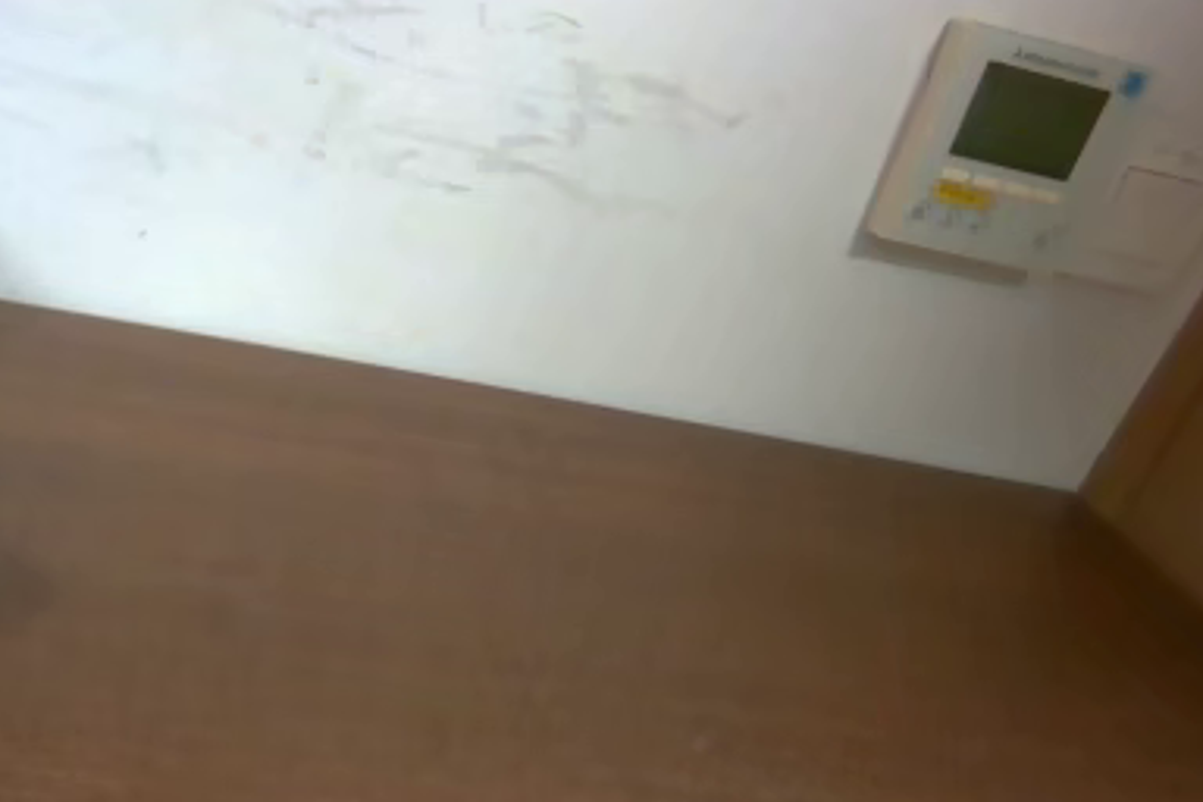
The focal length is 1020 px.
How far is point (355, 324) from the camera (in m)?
0.62
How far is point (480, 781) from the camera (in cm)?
34.4
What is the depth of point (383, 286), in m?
0.61
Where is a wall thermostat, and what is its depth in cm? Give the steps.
Position in the image: (1022, 189)
Edge pixels: (1026, 268), (1082, 50)
Apparent size = √((1082 - 1026)² + (268 - 50)²) = 225 px
Physical size ≈ 12.8 cm
Depth = focal length × physical size / apparent size = 1020 × 12.8 / 225 = 58.0 cm
